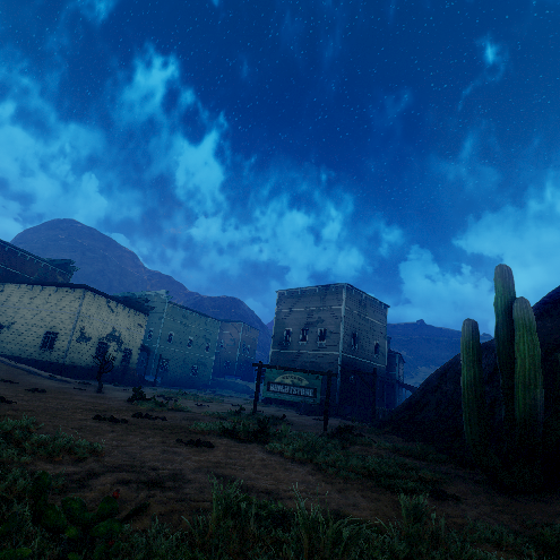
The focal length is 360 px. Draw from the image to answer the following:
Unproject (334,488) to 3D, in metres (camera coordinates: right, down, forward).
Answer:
(0.74, 2.89, 5.21)

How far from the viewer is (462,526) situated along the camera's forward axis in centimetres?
445

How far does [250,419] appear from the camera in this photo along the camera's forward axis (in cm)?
1362

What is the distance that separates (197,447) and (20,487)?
390 centimetres

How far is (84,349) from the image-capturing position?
2951 cm

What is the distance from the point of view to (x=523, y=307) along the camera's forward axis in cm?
674

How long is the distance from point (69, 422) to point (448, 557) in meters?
6.93

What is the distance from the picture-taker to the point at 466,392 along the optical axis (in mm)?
7137

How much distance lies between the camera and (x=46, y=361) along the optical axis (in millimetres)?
27601

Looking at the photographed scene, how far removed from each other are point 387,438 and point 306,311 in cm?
2157

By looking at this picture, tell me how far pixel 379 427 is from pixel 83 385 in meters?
15.2

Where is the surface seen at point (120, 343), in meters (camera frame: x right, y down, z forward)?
(-15.46, 6.13, 34.14)

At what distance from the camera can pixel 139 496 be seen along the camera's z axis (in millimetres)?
3489

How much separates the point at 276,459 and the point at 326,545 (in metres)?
4.47

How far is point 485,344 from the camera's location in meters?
12.6

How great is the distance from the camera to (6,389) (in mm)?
11184

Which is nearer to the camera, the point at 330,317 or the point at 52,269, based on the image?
the point at 330,317

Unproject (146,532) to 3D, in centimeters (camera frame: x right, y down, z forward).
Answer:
(-97, 182, 261)

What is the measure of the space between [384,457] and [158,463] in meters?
5.22

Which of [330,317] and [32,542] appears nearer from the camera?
[32,542]

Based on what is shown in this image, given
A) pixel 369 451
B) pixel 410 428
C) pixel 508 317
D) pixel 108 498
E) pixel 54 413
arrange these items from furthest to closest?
1. pixel 410 428
2. pixel 369 451
3. pixel 54 413
4. pixel 508 317
5. pixel 108 498

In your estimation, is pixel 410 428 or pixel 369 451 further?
pixel 410 428

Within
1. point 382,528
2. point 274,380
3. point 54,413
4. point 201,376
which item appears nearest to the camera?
point 382,528
